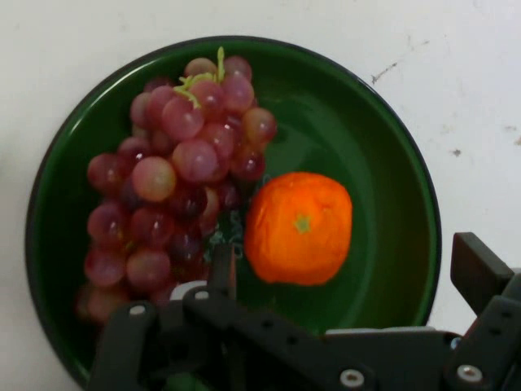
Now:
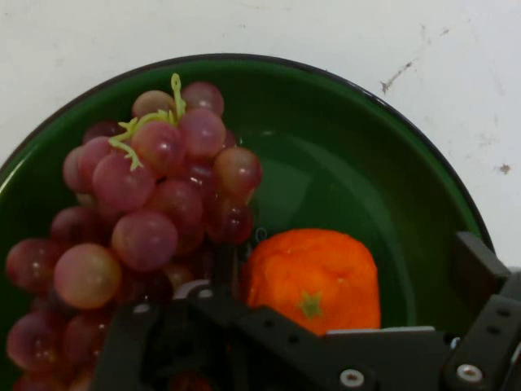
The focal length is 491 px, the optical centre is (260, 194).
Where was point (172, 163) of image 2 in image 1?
[215, 111]
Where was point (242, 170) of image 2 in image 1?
[262, 125]
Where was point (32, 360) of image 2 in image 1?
[105, 236]
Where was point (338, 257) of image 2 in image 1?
[326, 193]
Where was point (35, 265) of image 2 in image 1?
[110, 172]
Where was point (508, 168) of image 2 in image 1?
[459, 152]
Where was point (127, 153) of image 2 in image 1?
[189, 98]
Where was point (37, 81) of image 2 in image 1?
[104, 41]
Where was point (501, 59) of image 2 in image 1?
[466, 69]
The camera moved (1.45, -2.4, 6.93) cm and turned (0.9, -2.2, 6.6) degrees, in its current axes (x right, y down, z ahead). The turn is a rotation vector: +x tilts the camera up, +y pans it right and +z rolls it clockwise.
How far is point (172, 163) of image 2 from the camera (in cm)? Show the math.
Match in image 1: (215, 111)
Lens distortion: small
Corrected for the turn = (215, 111) rotated by (-0.9, 2.2, -6.6) degrees = (225, 124)
Disparity in x = 225 - 172 = 53 px
Pixels from centre = 225 - 260 = -35 px
Depth = (focal length * move right - pixels from centre * move ahead) / disparity = (491 * 1.45 - (-35) * 6.93) / 53 = (711.95 - (-242.55)) / 53 = 954.5 / 53 = 18.0 cm
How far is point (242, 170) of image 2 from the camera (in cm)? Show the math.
Match in image 1: (262, 125)
Lens distortion: small
Corrected for the turn = (262, 125) rotated by (-0.9, 2.2, -6.6) degrees = (273, 132)
Disparity in y = 132 - 170 = -38 px
Pixels from centre = 132 - 194 = -62 px
Depth = (focal length * move down - pixels from centre * move ahead) / disparity = (491 * (-2.4) - (-62) * 6.93) / (-38) = (-1178.4 - (-429.66)) / (-38) = -748.74 / (-38) = 19.7 cm
